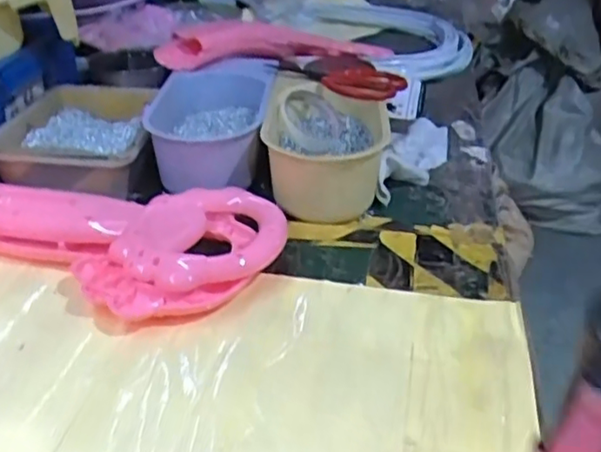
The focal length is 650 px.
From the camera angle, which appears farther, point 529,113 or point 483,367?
point 529,113

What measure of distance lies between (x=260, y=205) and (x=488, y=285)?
240mm

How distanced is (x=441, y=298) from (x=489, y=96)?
5.239 ft

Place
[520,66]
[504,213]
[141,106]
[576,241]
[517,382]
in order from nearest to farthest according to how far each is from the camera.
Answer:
[517,382], [141,106], [504,213], [576,241], [520,66]

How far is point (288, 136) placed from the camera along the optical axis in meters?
0.809

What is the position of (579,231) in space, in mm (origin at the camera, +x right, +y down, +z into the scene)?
(858, 16, 2010)

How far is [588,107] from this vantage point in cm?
214.4

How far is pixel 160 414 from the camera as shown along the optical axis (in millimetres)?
481

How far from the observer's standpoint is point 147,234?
24.83 inches

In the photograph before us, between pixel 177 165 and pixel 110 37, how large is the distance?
1.398ft

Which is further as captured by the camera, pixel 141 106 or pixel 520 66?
pixel 520 66

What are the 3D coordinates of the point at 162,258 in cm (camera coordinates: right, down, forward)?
(-12.6, 2.9, 58.6)

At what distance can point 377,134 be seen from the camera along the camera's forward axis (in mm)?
849

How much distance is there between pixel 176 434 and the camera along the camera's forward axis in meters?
0.465

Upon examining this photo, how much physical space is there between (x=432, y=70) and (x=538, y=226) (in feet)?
3.228

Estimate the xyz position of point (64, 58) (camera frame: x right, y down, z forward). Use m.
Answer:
(-0.353, -0.250, 0.966)

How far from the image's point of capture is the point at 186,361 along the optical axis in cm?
52.4

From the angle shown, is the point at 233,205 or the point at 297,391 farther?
the point at 233,205

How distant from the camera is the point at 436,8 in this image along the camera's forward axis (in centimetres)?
202.9

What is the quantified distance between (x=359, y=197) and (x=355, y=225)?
0.103 ft

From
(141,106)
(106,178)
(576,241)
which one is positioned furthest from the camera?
(576,241)

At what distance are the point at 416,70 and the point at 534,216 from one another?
101.2cm

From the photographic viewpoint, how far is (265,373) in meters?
0.516
